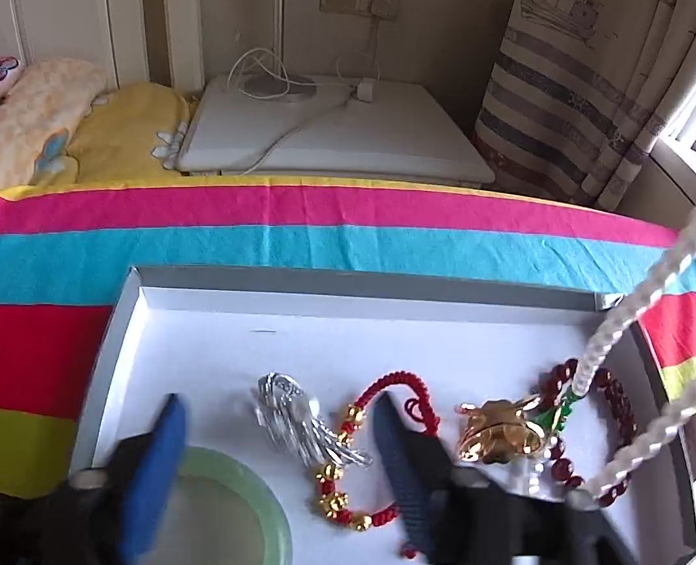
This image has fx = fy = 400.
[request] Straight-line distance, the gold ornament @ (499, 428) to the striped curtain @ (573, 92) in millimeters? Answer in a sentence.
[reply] Going straight from the gold ornament @ (499, 428) to the striped curtain @ (573, 92) covers 693 millimeters.
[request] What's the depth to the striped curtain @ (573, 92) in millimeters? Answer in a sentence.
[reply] From where the picture was taken, the striped curtain @ (573, 92) is about 592 millimeters away.
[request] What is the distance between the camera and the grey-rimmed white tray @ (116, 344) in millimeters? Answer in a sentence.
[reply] The picture puts the grey-rimmed white tray @ (116, 344) at a depth of 149 millimeters.
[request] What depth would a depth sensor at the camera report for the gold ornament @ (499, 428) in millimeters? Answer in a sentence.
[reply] From the viewpoint of this photo, the gold ornament @ (499, 428) is 165 millimeters away.
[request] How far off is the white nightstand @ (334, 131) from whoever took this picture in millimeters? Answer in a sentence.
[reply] Seen from the camera, the white nightstand @ (334, 131) lies at a depth of 655 millimeters.
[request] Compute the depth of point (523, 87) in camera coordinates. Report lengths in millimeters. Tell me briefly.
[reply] The camera sees point (523, 87) at a depth of 624 millimeters.
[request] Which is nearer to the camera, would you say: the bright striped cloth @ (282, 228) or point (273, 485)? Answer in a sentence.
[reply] When the bright striped cloth @ (282, 228) and point (273, 485) are compared by distance to the camera, the closer is point (273, 485).
